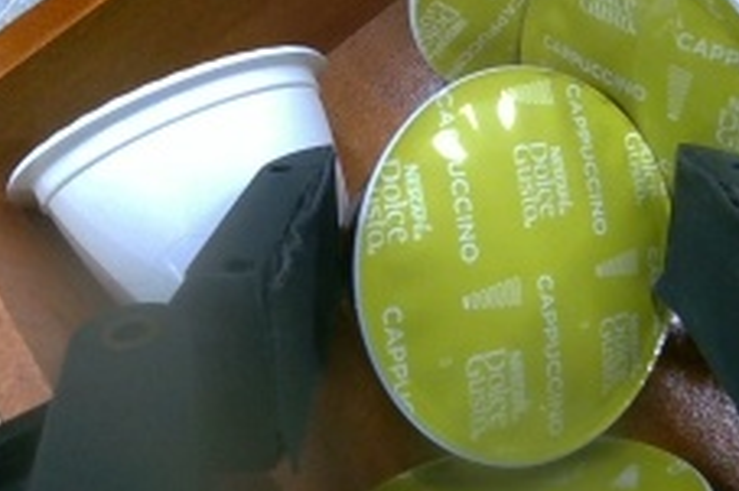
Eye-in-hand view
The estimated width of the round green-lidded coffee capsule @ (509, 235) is 38 millimetres.
